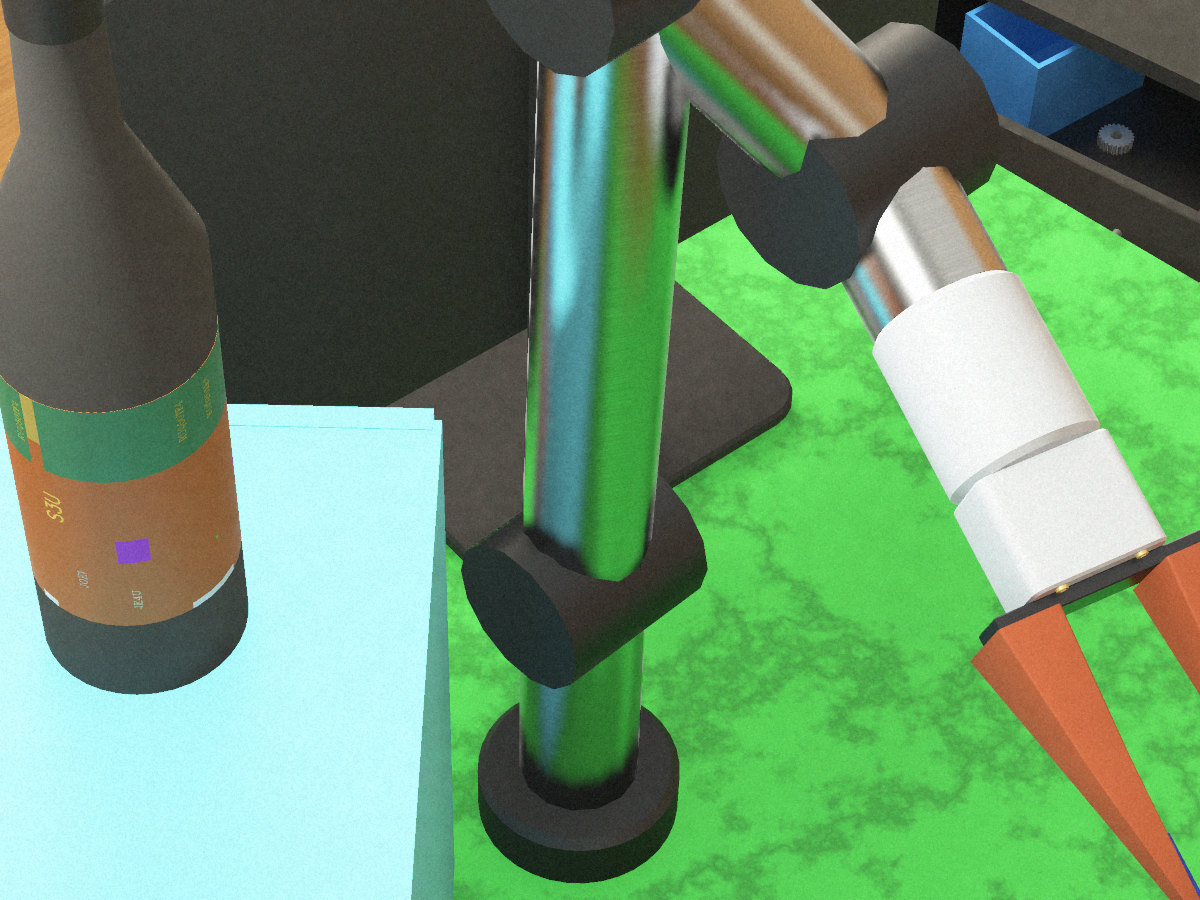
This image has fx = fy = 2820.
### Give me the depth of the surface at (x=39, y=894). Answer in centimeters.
96.9

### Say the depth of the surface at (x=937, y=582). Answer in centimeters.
148.0

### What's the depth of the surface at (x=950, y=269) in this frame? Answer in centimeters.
103.7

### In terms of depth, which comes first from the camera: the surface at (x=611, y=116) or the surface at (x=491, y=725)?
surface at (x=611, y=116)

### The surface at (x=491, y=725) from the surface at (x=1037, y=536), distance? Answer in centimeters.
46.2

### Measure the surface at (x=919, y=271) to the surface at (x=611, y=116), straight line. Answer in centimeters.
12.9

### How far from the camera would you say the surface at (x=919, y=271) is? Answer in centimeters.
103.8

